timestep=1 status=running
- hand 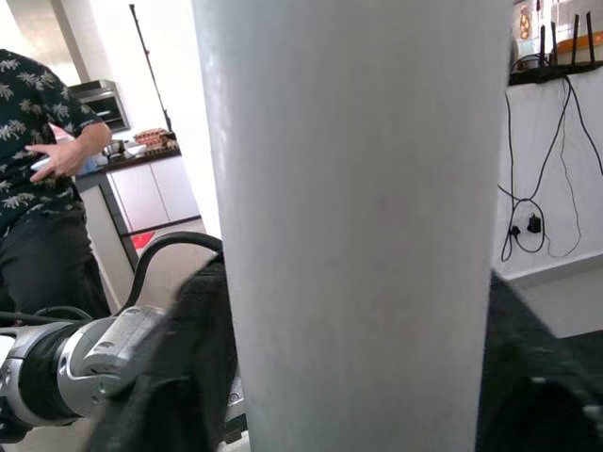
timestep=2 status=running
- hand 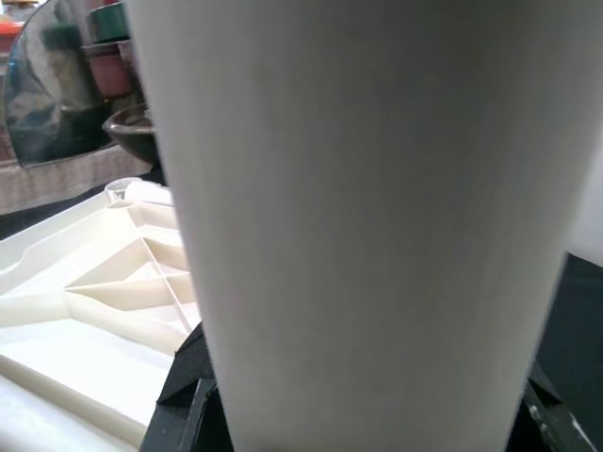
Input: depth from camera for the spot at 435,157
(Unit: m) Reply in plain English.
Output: It's roughly 0.043 meters from the lens.
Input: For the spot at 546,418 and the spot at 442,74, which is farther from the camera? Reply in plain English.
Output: It would be the spot at 546,418.
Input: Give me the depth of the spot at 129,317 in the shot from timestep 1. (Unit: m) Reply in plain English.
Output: 0.258 meters.
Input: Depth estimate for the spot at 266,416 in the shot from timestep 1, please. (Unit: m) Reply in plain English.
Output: Somewhere near 0.063 meters.
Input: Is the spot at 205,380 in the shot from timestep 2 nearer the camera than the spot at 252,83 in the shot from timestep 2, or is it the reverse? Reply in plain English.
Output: The spot at 252,83 in the shot from timestep 2 is nearer the lens.
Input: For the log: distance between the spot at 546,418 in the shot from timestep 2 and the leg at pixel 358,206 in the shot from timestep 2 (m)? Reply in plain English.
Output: Just about 0.049 meters.
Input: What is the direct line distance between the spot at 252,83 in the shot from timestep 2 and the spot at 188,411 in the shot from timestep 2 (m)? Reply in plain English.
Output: Around 0.050 meters, point to point.
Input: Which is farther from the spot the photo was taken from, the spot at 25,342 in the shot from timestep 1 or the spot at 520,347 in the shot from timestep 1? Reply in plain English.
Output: The spot at 25,342 in the shot from timestep 1, I'd say.
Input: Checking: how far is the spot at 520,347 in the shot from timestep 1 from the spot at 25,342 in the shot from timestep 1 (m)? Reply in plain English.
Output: Close to 0.283 meters.
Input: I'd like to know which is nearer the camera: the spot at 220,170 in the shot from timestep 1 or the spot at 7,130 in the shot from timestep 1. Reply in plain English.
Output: The spot at 220,170 in the shot from timestep 1, it seems.
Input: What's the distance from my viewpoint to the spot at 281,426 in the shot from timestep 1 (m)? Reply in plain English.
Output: Depth: 0.061 meters.
